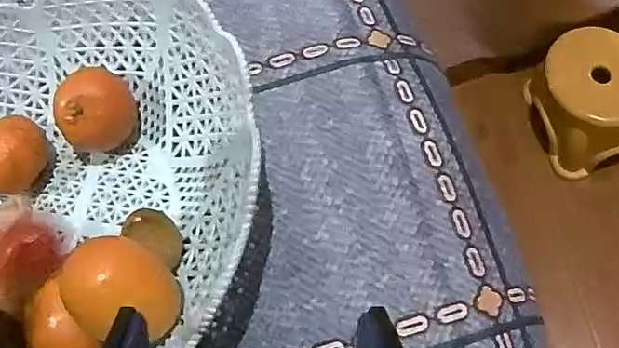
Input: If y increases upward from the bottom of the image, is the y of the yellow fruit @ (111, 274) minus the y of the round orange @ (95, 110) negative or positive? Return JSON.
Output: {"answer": "negative"}
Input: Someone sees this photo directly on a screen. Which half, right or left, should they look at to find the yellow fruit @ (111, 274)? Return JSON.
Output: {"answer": "left"}
